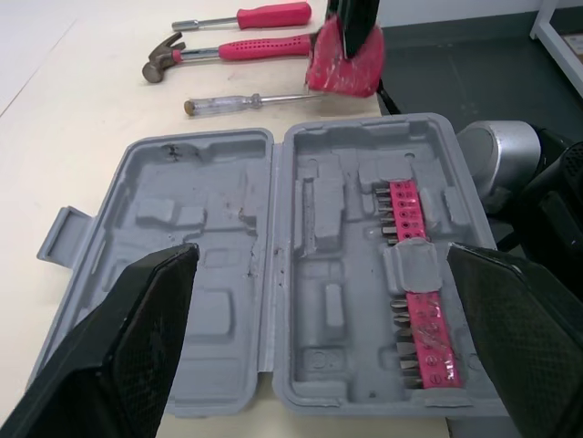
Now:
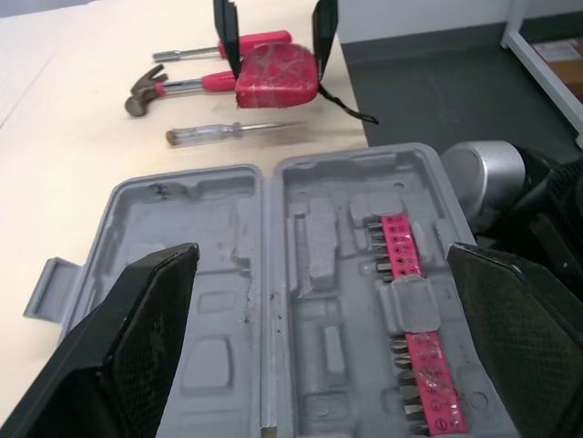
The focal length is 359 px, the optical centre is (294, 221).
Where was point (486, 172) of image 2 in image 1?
[500, 150]
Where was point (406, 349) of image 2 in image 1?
[406, 307]
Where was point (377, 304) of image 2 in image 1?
[380, 266]
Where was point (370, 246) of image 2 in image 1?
[376, 211]
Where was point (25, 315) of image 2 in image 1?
[38, 256]
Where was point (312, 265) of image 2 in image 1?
[318, 226]
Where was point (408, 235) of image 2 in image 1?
[415, 200]
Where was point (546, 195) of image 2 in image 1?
[559, 173]
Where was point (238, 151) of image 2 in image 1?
[252, 118]
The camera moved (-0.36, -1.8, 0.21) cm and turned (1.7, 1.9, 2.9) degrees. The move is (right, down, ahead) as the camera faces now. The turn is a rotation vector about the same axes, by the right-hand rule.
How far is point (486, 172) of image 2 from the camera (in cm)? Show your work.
Same point in image 1: (500, 150)
Lens distortion: small
Corrected for the turn = (500, 150) rotated by (-1.7, -1.9, -2.9) degrees = (480, 152)
Parallax in y = 152 - 172 = -20 px
Pixels from centre = 152 - 221 = -69 px
Depth = (focal length * move down - pixels from centre * move ahead) / parallax = (359 * (-1.8) - (-69) * 0.21) / (-20) = (-646.2 - (-14.49)) / (-20) = -631.71 / (-20) = 31.6 cm
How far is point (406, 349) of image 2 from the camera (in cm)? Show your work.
Same point in image 1: (406, 307)
Lens distortion: small
Corrected for the turn = (406, 307) rotated by (-1.7, -1.9, -2.9) degrees = (398, 312)
Parallax in y = 312 - 349 = -37 px
Pixels from centre = 312 - 221 = 91 px
Depth = (focal length * move down - pixels from centre * move ahead) / parallax = (359 * (-1.8) - 91 * 0.21) / (-37) = (-646.2 - 19.11) / (-37) = -665.31 / (-37) = 18.0 cm
